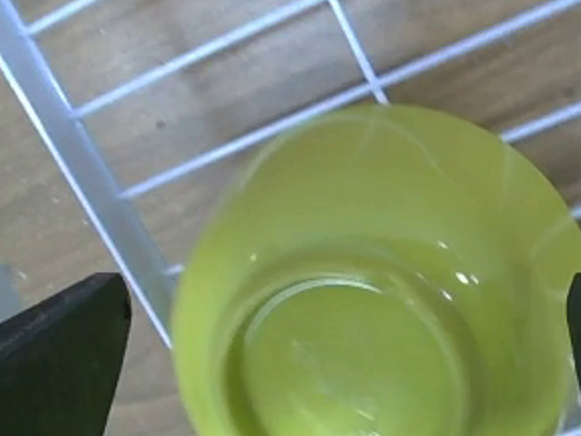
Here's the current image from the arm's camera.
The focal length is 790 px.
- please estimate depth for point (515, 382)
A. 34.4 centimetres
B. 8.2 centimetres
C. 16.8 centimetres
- C
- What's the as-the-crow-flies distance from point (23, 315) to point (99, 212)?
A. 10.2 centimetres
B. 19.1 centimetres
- A
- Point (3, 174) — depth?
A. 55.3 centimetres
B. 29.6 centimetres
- B
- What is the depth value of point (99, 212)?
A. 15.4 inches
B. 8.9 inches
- B
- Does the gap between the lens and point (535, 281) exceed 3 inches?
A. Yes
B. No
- A
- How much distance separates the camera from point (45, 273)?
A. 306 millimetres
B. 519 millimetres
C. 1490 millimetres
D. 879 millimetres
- A
